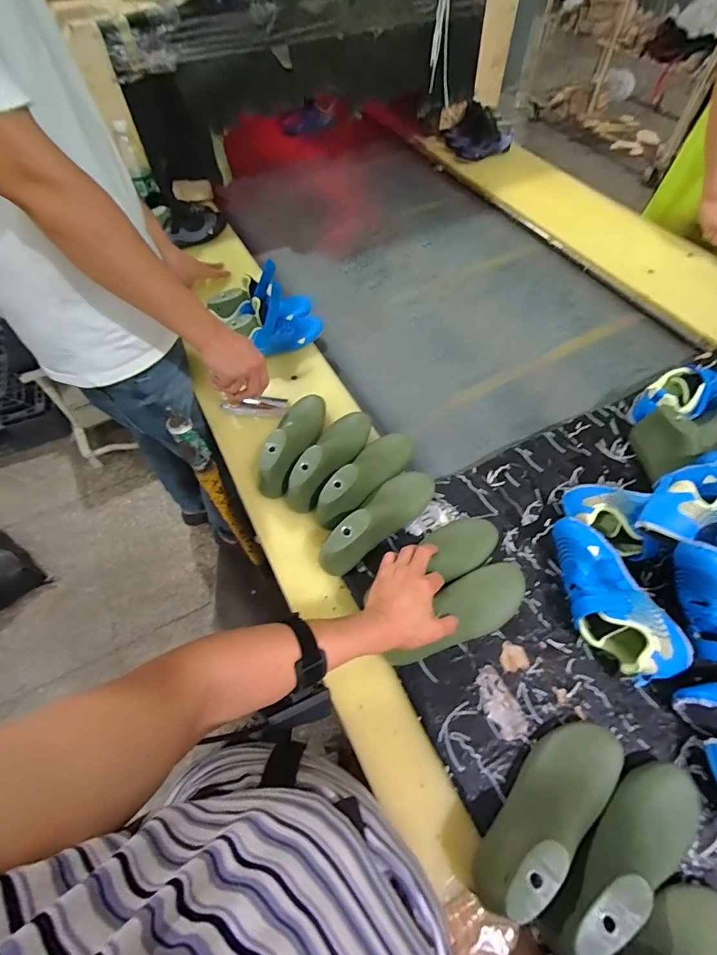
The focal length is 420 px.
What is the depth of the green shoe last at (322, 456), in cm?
69.5
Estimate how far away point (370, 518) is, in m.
0.583
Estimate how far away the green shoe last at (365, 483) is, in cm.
68.0
